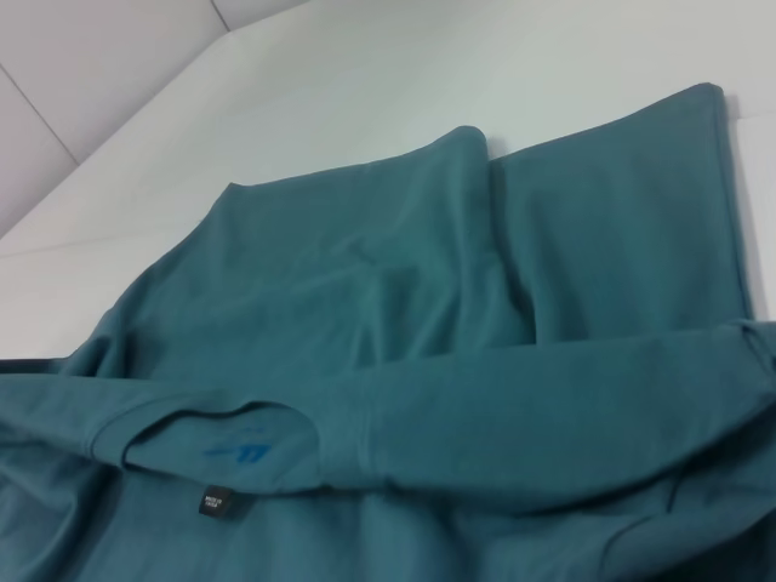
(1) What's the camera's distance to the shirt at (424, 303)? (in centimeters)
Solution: Approximately 42.0 centimeters
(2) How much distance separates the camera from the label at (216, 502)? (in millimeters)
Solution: Approximately 364 millimeters
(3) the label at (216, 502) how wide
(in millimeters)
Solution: Approximately 17 millimeters
